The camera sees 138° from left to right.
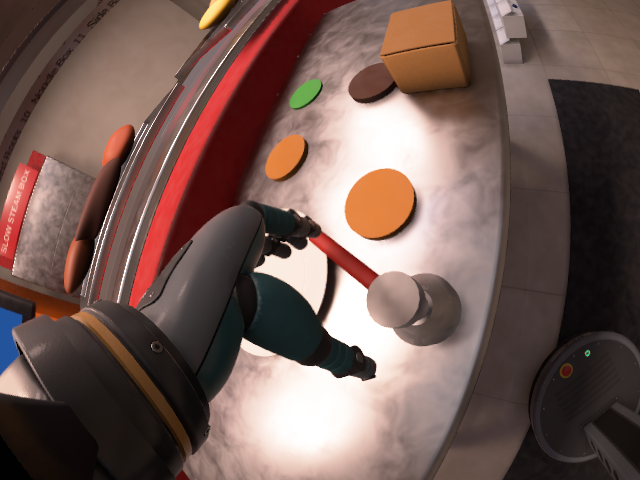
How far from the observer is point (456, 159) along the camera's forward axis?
0.32 metres

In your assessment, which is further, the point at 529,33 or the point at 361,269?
the point at 529,33

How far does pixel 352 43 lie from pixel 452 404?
2.575 feet

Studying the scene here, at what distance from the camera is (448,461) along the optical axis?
74.7cm

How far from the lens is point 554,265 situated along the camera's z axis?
2.538 feet

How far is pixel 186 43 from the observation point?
8.113 feet

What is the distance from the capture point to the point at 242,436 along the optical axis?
0.38 metres

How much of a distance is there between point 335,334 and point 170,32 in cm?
386.8

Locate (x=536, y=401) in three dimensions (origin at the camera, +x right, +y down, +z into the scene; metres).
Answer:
(0.671, 0.501, 0.518)

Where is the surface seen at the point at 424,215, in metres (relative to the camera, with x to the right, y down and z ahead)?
(0.136, -0.032, 0.327)

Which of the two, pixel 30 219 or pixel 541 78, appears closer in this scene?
pixel 541 78

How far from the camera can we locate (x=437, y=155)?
0.34m

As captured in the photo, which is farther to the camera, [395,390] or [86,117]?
[86,117]

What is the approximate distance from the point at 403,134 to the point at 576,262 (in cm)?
97.5

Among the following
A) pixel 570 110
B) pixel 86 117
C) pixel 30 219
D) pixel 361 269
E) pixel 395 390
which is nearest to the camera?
pixel 361 269

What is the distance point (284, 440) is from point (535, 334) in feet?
3.24

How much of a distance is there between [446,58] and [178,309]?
0.43 metres

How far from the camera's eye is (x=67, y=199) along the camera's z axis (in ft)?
4.61

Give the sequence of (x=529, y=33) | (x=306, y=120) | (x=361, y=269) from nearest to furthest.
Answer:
(x=361, y=269) → (x=306, y=120) → (x=529, y=33)

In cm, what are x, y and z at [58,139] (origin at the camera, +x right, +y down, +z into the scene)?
(-266.5, -102.4, 162.1)

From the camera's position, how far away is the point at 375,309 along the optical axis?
0.646 ft

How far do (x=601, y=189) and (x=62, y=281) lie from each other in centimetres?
343.1

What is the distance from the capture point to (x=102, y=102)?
1.91 metres
